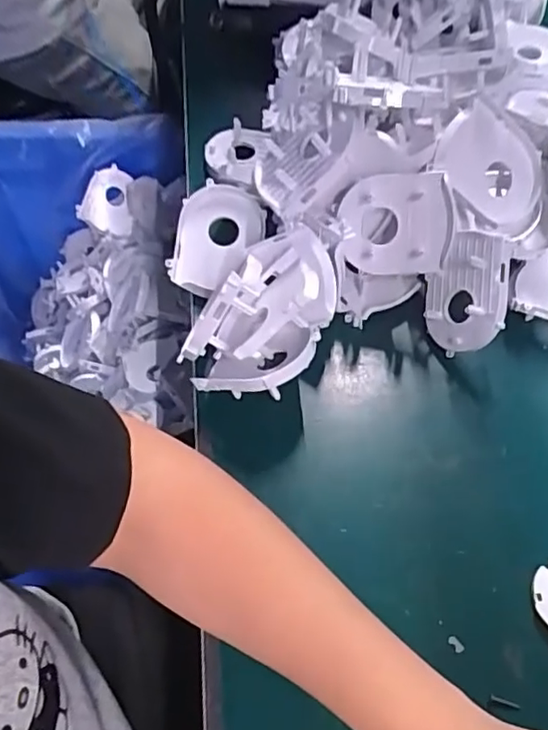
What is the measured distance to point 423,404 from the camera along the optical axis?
1.443ft

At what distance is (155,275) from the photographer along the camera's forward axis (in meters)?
0.75

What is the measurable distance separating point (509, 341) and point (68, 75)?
33.07 inches

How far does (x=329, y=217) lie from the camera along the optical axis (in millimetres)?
448

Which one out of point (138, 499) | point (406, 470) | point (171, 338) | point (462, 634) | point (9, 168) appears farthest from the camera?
point (9, 168)

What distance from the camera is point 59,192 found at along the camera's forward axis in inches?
33.94

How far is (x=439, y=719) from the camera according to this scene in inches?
9.14

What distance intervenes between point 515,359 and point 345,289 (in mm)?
146

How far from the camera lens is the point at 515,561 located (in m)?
0.36

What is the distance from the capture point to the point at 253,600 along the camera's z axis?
0.897 feet

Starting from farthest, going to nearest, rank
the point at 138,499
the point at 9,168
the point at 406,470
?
1. the point at 9,168
2. the point at 406,470
3. the point at 138,499

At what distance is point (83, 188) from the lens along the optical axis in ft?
2.82

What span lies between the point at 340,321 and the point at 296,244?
7.2cm

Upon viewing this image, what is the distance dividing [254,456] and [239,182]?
0.21 metres

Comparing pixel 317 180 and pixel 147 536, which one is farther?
pixel 317 180

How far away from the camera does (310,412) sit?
0.44m

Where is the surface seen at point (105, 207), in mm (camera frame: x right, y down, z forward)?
(-214, -194, 870)

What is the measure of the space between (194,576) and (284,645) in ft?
0.18

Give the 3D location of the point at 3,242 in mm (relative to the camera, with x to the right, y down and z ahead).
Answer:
(-348, -148, 874)

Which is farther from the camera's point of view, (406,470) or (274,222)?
(274,222)

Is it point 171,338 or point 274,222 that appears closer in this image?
point 274,222

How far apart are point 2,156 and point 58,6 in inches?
10.80

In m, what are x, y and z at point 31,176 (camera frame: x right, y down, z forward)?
(-0.296, -0.222, 0.844)
